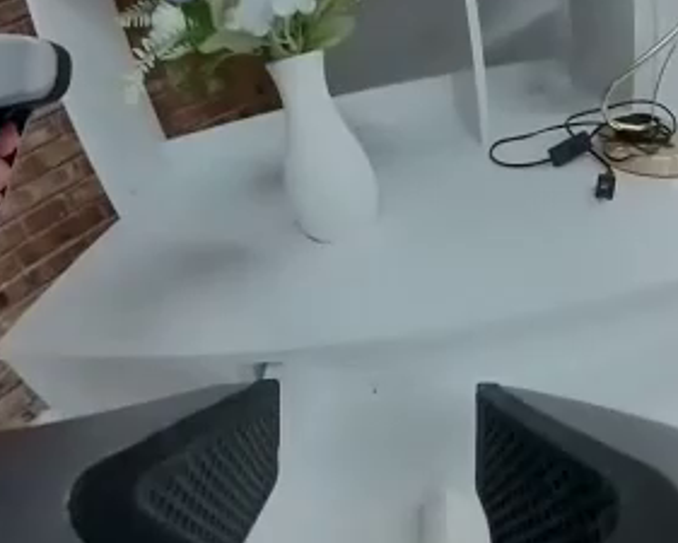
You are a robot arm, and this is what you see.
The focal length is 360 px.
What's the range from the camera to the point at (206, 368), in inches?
Approx. 13.3 inches
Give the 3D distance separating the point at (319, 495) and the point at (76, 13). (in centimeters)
Approx. 88.6 centimeters
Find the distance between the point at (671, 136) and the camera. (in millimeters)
Approx. 344 millimeters
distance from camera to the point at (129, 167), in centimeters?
Approx. 69.9 centimeters
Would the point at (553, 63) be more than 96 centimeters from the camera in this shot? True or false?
False
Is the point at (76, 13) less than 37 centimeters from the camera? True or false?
False
